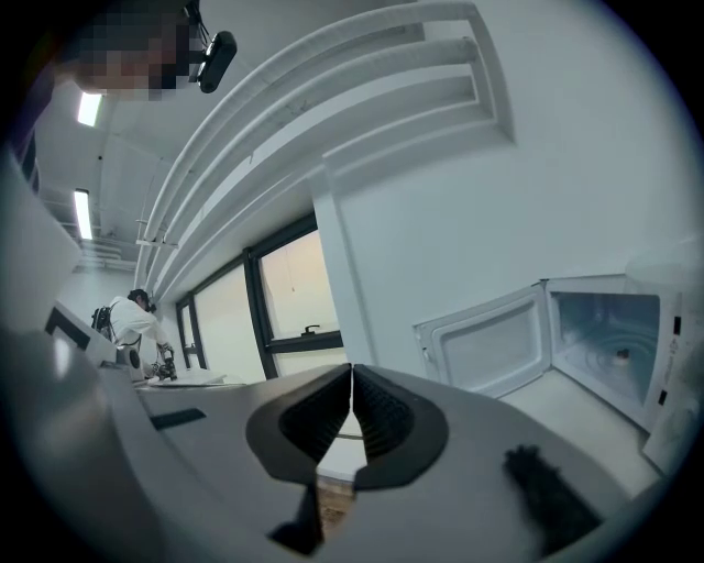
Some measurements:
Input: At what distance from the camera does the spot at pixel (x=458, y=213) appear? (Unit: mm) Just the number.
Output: 573
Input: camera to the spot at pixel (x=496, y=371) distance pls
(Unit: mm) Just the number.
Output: 294
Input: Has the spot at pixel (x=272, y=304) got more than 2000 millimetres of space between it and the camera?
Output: No
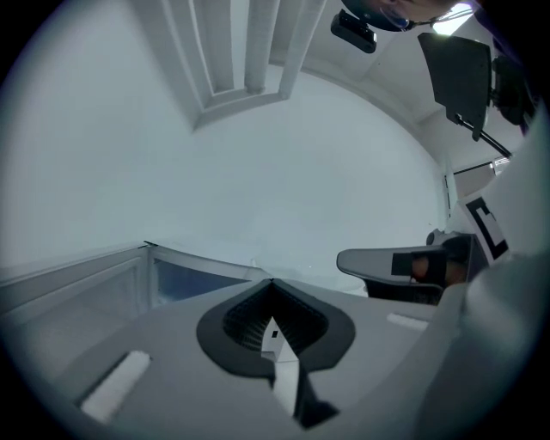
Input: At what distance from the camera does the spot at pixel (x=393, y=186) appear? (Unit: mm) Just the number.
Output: 801
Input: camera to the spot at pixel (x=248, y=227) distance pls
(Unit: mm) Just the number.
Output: 619
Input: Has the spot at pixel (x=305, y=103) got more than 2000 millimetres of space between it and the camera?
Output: No
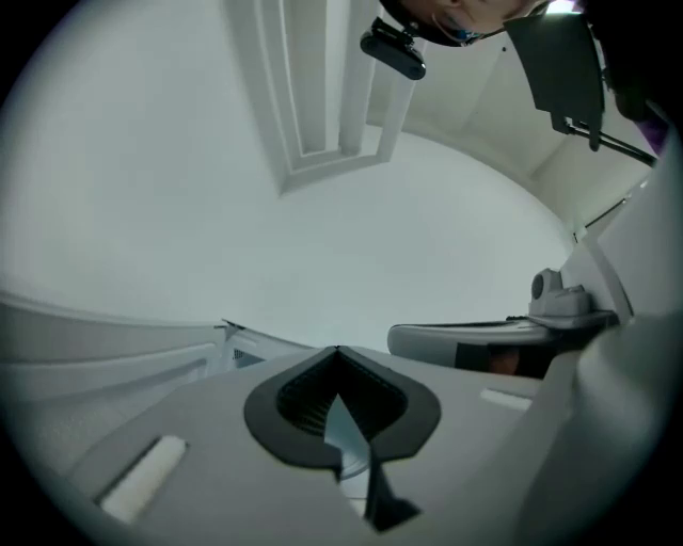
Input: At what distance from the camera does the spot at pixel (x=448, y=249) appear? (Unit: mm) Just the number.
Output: 669
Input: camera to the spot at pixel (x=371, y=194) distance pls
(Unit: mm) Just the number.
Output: 757
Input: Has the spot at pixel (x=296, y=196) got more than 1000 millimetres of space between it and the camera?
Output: No
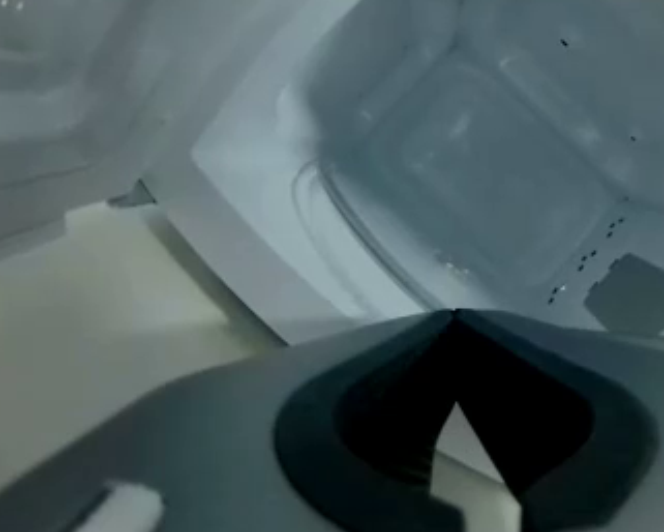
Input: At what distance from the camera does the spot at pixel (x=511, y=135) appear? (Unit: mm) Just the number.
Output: 273
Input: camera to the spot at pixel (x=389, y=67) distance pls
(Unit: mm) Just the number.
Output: 242
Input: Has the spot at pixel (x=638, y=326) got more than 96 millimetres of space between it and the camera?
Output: Yes
